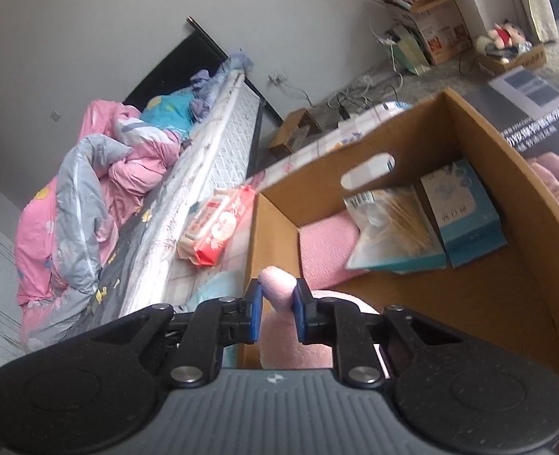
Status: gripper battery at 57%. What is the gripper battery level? It is at 57%.
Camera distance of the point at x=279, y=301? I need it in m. 0.126 meters
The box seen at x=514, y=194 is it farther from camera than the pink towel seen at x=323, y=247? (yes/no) No
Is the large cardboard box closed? No, the large cardboard box is open at the top.
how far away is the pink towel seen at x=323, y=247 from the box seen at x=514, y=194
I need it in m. 0.246 meters
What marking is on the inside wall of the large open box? There is a white oval on the inside wall of the box.
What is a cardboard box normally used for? Storing or shipping things.
